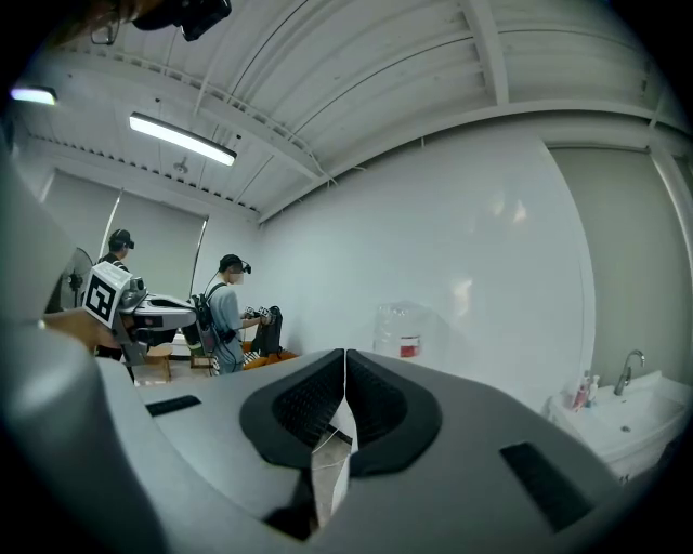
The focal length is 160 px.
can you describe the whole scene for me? it's a fisheye view of a white-walled room with a ribbed white ceiling and a bright strip light, seen past a grey gripper with black jaws. two people wearing headgear are over on the left, and one of them has a backpack on. on the right there's a white sink with a curved tap.
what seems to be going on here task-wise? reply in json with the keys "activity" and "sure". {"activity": "people wearing headgear seem to be working with hand-held gripper devices, but the exact task isn't clear", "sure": false}
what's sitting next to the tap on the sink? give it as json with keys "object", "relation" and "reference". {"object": "small bottles", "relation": "next to", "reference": "tap on the sink"}
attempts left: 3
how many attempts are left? there are 3 attempts left.
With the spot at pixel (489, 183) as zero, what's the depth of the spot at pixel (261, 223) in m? Roughly 2.125 meters.
